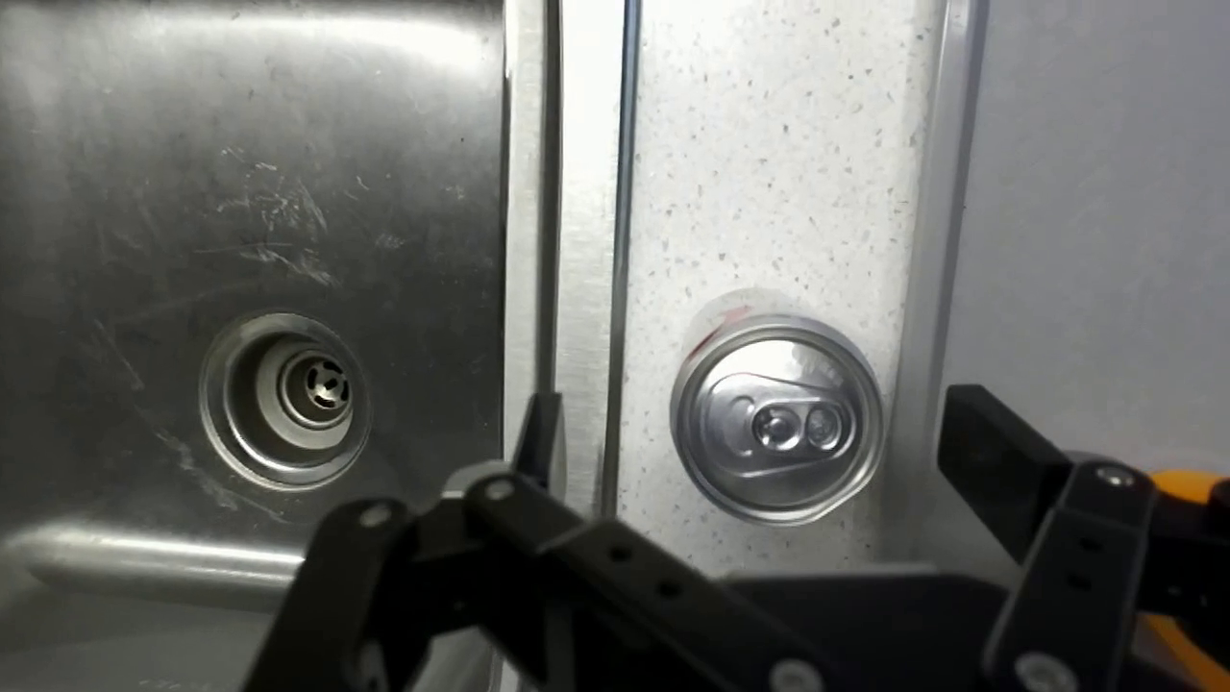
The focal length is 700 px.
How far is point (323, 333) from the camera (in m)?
0.446
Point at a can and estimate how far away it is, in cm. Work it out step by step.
Position in the image: (774, 395)
Endpoints: (674, 385), (884, 437)
Span in the image = sqrt((884 - 674)^2 + (437 - 385)^2) = 216 px
Actual span ≈ 5.6 cm
Distance = focal length * actual span / span in the image = 700 * 5.6 / 216 = 18.1 cm
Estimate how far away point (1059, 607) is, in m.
0.078
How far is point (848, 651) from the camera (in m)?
0.081
